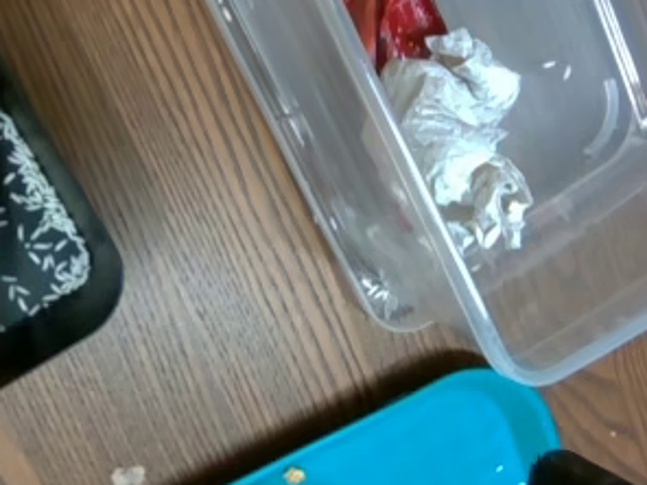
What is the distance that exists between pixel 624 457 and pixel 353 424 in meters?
0.172

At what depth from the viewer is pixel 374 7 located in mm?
297

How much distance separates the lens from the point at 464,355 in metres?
0.375

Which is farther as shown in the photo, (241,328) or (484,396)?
(484,396)

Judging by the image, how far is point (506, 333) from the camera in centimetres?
27.4

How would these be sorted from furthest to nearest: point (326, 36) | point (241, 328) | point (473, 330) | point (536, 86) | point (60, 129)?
point (536, 86)
point (241, 328)
point (60, 129)
point (473, 330)
point (326, 36)

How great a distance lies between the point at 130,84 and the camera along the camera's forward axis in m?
0.289

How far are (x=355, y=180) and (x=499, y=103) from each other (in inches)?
2.63

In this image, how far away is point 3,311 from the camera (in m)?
0.280

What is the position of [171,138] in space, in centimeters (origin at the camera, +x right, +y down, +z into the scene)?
(-6.6, -4.5, 30.0)

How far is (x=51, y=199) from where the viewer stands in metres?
0.281

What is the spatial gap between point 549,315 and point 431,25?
5.01 inches

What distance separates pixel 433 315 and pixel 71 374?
0.172 metres

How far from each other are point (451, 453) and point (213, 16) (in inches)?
9.56

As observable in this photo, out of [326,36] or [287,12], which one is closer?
[326,36]

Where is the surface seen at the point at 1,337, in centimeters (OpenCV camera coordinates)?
(-13.5, 4.0, 28.1)

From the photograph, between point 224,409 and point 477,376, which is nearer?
point 224,409

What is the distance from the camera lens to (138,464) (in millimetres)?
314

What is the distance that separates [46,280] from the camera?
285 millimetres

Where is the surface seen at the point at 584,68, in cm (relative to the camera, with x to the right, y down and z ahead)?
(12.4, -8.5, 37.1)

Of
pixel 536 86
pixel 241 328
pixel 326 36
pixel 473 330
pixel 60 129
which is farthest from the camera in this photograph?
pixel 536 86

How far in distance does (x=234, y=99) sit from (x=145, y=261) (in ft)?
0.266

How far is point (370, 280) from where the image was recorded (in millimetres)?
345
